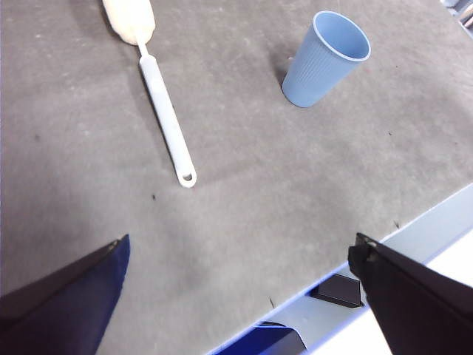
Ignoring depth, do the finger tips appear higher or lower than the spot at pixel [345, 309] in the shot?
Higher

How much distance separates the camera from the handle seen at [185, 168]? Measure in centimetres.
35.6 centimeters

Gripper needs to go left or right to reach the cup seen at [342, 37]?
Right

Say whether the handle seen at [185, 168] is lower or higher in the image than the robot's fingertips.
Higher

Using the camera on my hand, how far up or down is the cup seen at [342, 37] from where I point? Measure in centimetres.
9.0 centimeters up

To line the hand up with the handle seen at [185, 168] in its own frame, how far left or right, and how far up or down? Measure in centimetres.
6.1 centimeters to the left / 4.3 centimeters down

